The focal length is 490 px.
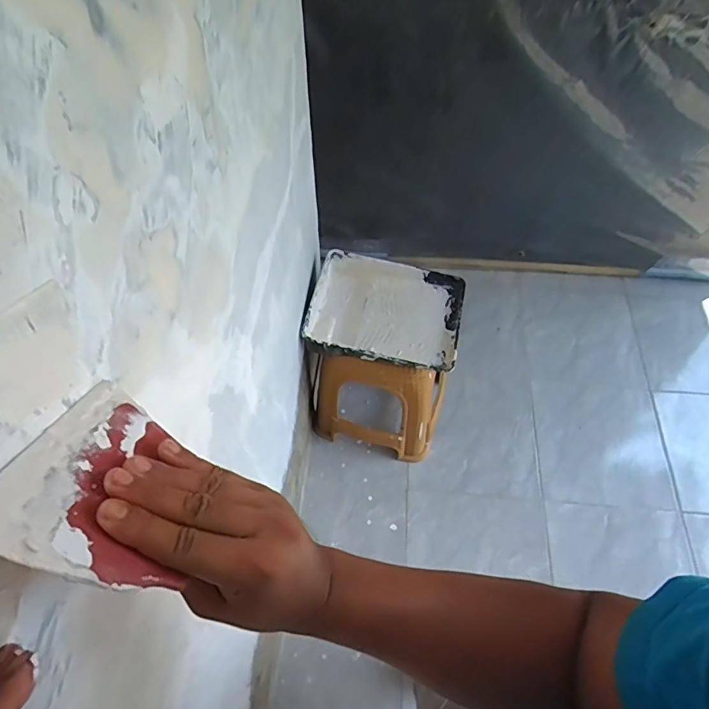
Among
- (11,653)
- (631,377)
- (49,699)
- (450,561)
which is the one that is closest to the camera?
(11,653)

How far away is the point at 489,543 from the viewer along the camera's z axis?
135.9cm

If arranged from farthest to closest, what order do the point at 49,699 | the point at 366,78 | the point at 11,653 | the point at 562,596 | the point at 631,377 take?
the point at 631,377 → the point at 366,78 → the point at 562,596 → the point at 49,699 → the point at 11,653

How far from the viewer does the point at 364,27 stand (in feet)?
3.463

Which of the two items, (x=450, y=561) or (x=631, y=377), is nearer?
(x=450, y=561)

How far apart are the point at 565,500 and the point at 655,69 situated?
1.060 meters

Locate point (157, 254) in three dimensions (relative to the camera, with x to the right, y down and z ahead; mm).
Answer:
(-150, -76, 372)

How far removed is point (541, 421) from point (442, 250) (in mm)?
660

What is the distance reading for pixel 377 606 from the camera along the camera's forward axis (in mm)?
333

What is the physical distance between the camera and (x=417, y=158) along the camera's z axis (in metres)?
1.347

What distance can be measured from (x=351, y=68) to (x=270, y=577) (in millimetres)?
1210

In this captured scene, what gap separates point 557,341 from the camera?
165.3 centimetres

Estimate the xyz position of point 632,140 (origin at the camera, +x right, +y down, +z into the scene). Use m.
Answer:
(0.656, -0.505, 1.151)

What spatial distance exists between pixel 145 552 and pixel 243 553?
0.049 meters

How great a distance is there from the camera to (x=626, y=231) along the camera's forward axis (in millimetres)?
1528

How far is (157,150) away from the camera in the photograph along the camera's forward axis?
361 millimetres

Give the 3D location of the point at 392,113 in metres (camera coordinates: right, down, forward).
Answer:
(0.096, -0.610, 1.236)

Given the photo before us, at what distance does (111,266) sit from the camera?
317 mm

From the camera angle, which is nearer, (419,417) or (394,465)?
(419,417)

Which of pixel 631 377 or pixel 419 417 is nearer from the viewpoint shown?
pixel 419 417

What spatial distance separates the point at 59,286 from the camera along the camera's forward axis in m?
0.265

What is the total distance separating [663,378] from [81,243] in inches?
67.54

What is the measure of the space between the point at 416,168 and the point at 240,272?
3.126ft
